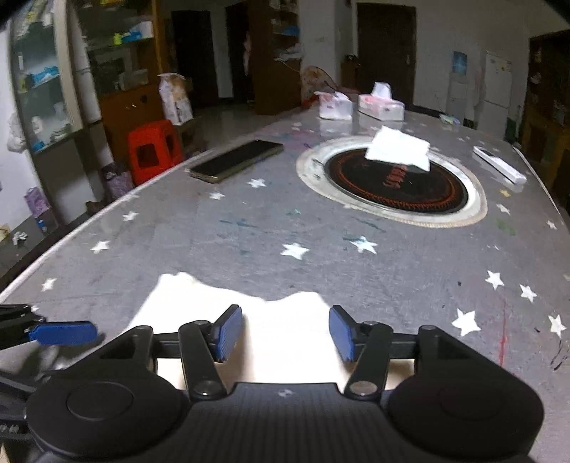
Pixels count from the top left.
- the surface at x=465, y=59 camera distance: 8.6 feet
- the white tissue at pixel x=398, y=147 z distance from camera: 1.5 feet
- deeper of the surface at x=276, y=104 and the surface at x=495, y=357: the surface at x=276, y=104
